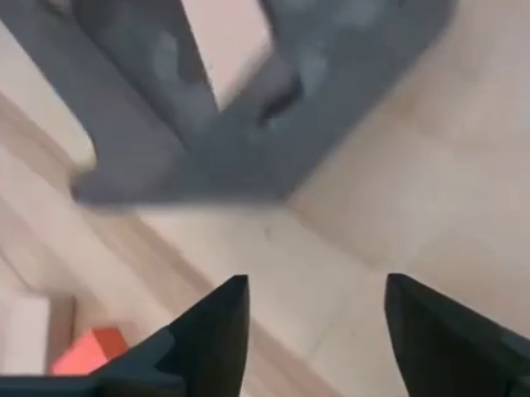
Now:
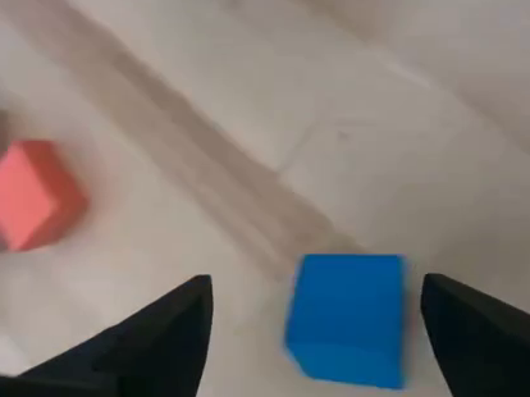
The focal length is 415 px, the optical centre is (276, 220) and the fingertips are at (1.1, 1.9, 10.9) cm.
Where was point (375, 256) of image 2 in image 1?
out of view
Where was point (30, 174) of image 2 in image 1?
[100, 357]
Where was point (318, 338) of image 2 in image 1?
out of view
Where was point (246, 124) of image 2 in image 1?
[278, 321]
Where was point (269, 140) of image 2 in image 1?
[297, 334]
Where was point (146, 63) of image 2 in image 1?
[198, 267]
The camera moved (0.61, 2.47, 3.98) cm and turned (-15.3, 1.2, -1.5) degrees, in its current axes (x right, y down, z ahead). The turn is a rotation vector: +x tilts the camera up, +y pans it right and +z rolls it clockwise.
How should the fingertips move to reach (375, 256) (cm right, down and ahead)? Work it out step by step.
Same point in image 1: out of view, so can't triangulate
Depth ~ 11.1 cm
Right of the camera = (x - centre x) * depth / focal length = (375 - 276) * 11.1 / 415 = 2.6 cm
Down from the camera = (y - centre y) * depth / focal length = (256 - 220) * 11.1 / 415 = 1.0 cm
Offset = (right, down, depth) - fingertips = (2.6, 1.0, 11.1) - (1.1, 1.9, 10.9) = (1.5, -0.9, 0.2) cm
Would the fingertips close on that exact spot? yes
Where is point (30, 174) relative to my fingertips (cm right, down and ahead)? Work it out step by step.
Same point in image 1: (100, 357)
Lens distortion: small
With the camera's turn undone = (100, 357) rotated by (15.3, -1.2, 1.5) degrees = (96, 238)
Shift in x = 96 - 30 = 66 px
Pixels from centre = 96 - 276 = -180 px
Depth = (focal length * move right - pixels from centre * move ahead) / shift = (415 * 0.61 - (-180) * 3.98) / 66 = (253.15 - (-716.4)) / 66 = 969.55 / 66 = 14.7 cm
Right of the camera = (x - centre x) * depth / focal length = (30 - 276) * 14.7 / 415 = -8.7 cm
Down from the camera = (y - centre y) * depth / focal length = (174 - 220) * 14.7 / 415 = -1.6 cm
Offset = (right, down, depth) - fingertips = (-8.7, -1.6, 14.7) - (1.1, 1.9, 10.9) = (-9.8, -3.5, 3.8) cm
Would the fingertips close on that exact spot? no
